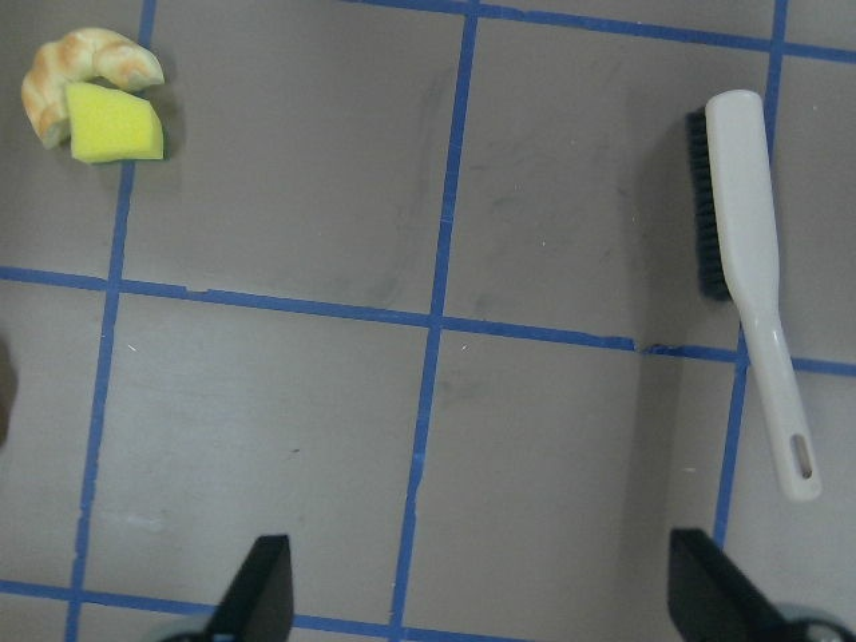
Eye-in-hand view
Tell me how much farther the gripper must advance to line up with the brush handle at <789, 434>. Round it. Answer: about 10 in
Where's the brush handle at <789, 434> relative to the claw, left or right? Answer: right
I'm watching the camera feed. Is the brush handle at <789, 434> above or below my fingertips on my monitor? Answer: above
